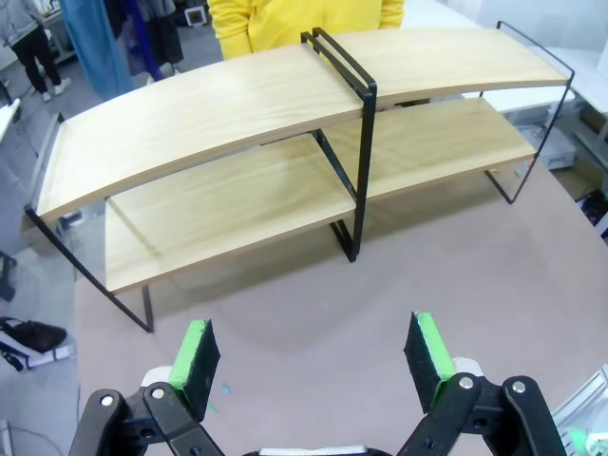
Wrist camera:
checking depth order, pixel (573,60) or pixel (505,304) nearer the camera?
pixel (505,304)
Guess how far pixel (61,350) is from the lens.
~1.437 m
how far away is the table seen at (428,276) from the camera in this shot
~0.612 m
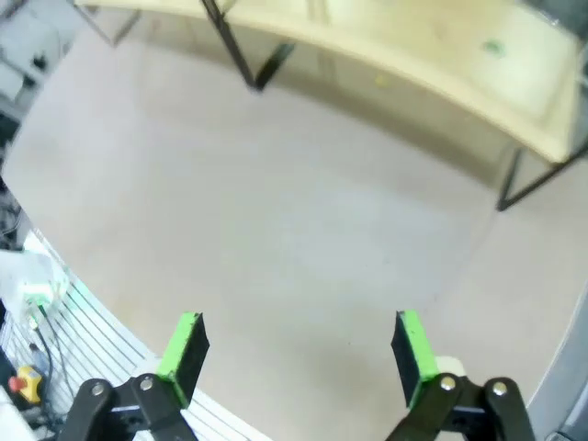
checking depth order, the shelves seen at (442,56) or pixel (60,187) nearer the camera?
the shelves seen at (442,56)
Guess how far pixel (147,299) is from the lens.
~0.468 m
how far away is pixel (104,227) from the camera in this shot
~0.505 m
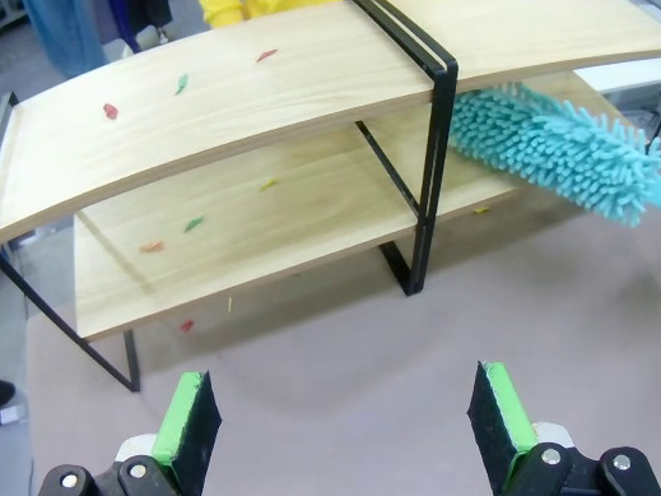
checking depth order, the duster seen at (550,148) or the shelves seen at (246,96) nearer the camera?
the shelves
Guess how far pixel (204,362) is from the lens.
~0.596 m
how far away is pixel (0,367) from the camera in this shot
~1.558 m
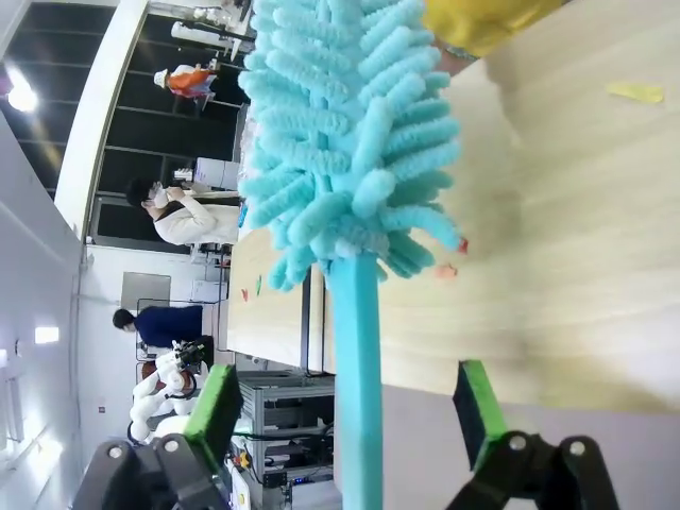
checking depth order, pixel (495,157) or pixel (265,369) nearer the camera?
pixel (495,157)
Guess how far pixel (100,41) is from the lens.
~4.656 m
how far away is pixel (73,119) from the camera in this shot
~4.619 m
